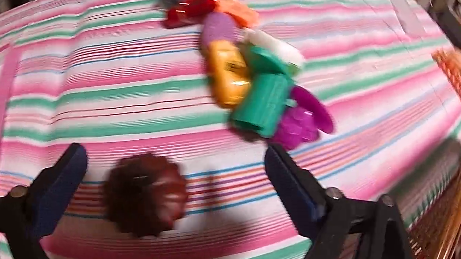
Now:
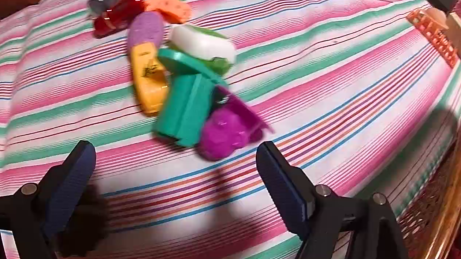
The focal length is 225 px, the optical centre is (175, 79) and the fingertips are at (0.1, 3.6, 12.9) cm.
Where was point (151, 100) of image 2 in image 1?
[232, 92]
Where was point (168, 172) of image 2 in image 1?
[242, 159]
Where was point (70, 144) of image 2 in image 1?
[139, 125]
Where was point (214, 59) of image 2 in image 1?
[289, 63]
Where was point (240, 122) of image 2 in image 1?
[312, 119]
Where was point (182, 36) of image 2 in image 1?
[264, 39]
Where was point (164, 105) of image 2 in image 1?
[245, 98]
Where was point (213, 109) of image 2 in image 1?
[289, 106]
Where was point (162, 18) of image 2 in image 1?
[232, 20]
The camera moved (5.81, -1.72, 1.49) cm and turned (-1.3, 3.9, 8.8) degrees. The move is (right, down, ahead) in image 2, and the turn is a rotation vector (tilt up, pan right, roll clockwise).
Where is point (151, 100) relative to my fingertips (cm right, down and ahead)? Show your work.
Same point in image 1: (232, 92)
Lens distortion: small
Corrected for the turn = (232, 92) rotated by (1.3, -3.9, -8.8) degrees = (217, 79)
Shift in x = 217 - 151 = 66 px
Pixels from centre = 217 - 175 = 42 px
Depth = (focal length * move right - pixels from centre * move ahead) / shift = (225 * 5.81 - 42 * 1.49) / 66 = (1307.25 - 62.58) / 66 = 1244.67 / 66 = 18.9 cm
Right of the camera = (x - centre x) * depth / focal length = (151 - 175) * 18.9 / 225 = -2.0 cm
Down from the camera = (y - centre y) * depth / focal length = (100 - 79) * 18.9 / 225 = 1.8 cm
Offset = (right, down, depth) - fingertips = (-2.0, 1.8, 18.9) - (0.1, 3.6, 12.9) = (-2.1, -1.8, 6.0) cm
Is that point where the fingertips would close? no
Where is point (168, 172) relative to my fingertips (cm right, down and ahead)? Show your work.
Same point in image 1: (242, 159)
Lens distortion: too large to triangulate
Depth ~ 16.5 cm
Right of the camera ~ -0.5 cm
Down from the camera ~ 7.3 cm
Offset = (right, down, depth) - fingertips = (-0.5, 7.3, 16.5) - (0.1, 3.6, 12.9) = (-0.6, 3.7, 3.6) cm
Is that point where the fingertips would close? no
